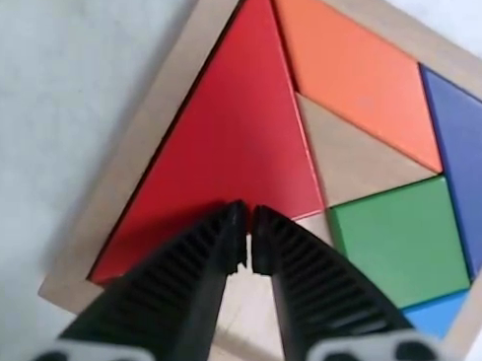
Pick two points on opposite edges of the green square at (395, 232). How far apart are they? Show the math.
Physical size ≈ 3.5 cm
Edges: (384, 193), (416, 303)
Size in the image = sqrt((416 - 384)^2 + (303 - 193)^2) = 115 px
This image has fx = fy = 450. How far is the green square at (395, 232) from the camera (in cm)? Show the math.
Depth = focal length * physical size / size in the image = 450 * 3.5 / 115 = 13.7 cm
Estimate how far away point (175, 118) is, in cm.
12.6
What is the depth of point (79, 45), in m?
0.13
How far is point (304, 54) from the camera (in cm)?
12.5
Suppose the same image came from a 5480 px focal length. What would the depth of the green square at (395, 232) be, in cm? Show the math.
Depth = focal length * physical size / size in the image = 5480 * 3.5 / 115 = 166.8 cm
